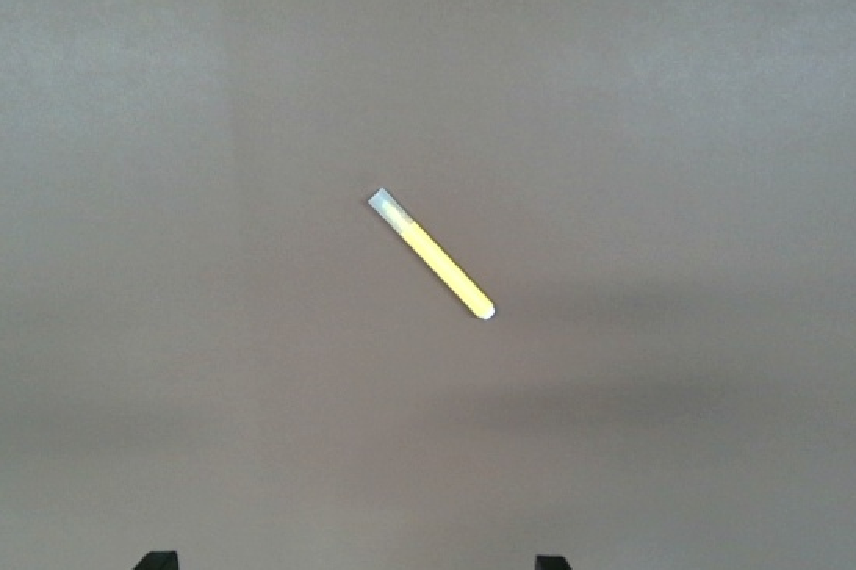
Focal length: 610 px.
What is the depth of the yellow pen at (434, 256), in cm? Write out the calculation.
True size ≈ 13.0 cm
Opposite edges: (376, 195), (490, 315)
Apparent size = √((490 - 376)² + (315 - 195)²) = 166 px
Distance from the camera = focal length × true size / apparent size = 610 × 13.0 / 166 = 47.8 cm
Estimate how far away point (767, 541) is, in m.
0.572
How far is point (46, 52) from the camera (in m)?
0.422
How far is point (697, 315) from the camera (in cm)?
49.9
